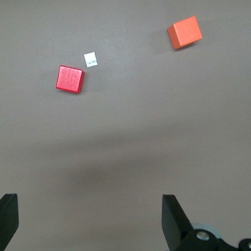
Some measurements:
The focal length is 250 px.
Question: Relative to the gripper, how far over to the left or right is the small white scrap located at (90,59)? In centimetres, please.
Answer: Left: 2.6 cm

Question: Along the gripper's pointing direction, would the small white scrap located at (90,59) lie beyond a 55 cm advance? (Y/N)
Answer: N

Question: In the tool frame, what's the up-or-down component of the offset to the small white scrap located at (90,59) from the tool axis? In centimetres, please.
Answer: Up: 13.6 cm

